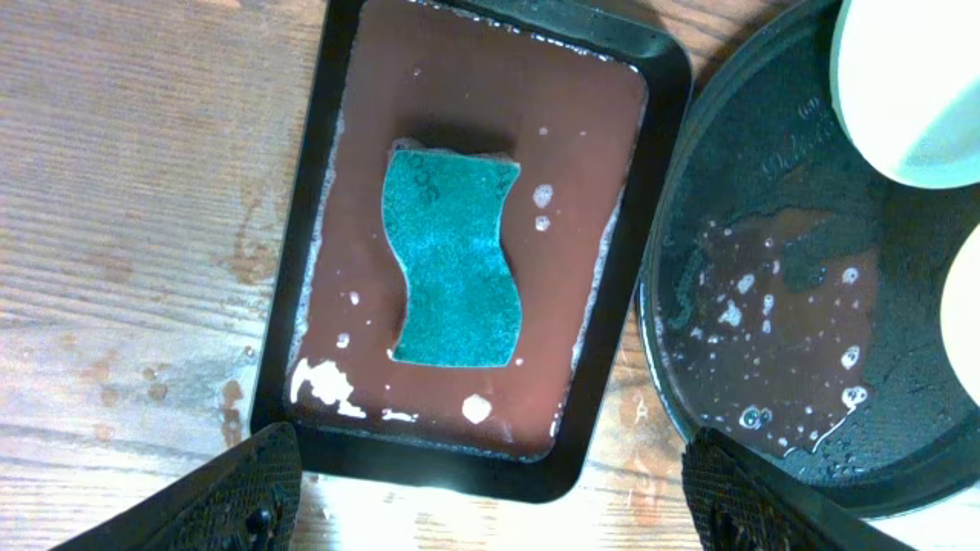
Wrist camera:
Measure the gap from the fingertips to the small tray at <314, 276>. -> The fingertips are 21.9 centimeters from the small tray at <314, 276>.
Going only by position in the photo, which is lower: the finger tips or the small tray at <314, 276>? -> In the photo, the finger tips appear lower than the small tray at <314, 276>.
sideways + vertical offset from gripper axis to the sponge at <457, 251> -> In the tool frame, pointing the fingers straight at the sponge at <457, 251> calls for a shift of 1.9 centimeters to the left and 3.3 centimeters down.
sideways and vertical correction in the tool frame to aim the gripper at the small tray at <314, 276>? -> To center the small tray at <314, 276> on the tool axis, the gripper moves 10.3 centimeters to the left and 5.3 centimeters down.
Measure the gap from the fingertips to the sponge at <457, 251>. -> The fingertips are 17.9 centimeters from the sponge at <457, 251>.
